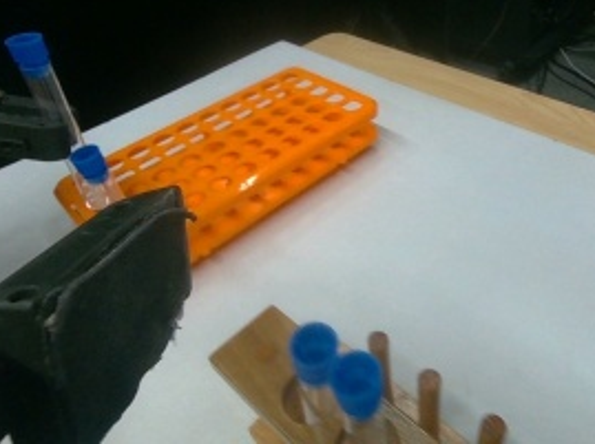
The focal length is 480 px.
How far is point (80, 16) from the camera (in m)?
0.945
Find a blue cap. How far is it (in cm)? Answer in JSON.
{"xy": [315, 341], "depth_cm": 15.9}
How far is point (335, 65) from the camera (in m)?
0.588
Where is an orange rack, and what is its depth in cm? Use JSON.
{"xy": [255, 146], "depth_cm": 39.1}
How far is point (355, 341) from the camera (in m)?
0.296
